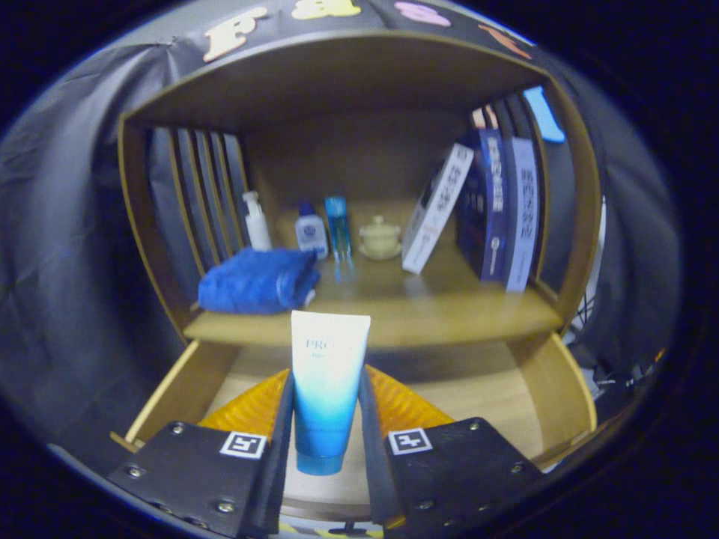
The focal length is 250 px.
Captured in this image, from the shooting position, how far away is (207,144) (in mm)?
332

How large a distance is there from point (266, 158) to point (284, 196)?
11.6 centimetres

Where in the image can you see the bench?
[442, 311]

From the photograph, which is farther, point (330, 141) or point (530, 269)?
point (330, 141)

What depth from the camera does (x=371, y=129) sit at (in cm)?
44.5

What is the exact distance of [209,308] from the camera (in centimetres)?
32.1

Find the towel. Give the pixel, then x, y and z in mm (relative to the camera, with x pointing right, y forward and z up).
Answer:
(258, 281), at (-134, 309, -17)

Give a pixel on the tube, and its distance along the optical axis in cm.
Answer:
[326,389], 11.5 cm

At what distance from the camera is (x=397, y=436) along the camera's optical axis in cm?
6.2

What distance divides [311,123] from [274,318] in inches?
18.31

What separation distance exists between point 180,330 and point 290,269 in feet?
0.650

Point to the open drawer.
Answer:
(554, 389)

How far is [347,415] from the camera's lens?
11.5 cm

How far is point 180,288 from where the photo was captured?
0.938ft

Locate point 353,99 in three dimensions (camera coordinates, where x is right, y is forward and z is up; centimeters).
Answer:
(0.3, 34.6, 36.0)

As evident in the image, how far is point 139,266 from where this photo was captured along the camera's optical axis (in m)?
0.496

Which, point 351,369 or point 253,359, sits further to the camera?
point 253,359

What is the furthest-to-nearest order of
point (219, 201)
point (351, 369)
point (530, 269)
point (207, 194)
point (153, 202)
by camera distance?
point (153, 202) → point (219, 201) → point (207, 194) → point (530, 269) → point (351, 369)

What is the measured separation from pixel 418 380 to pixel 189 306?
1.221 ft

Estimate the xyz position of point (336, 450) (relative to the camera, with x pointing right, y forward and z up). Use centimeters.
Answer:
(-0.9, 10.6, -12.2)

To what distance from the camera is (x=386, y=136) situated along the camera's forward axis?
0.451 metres
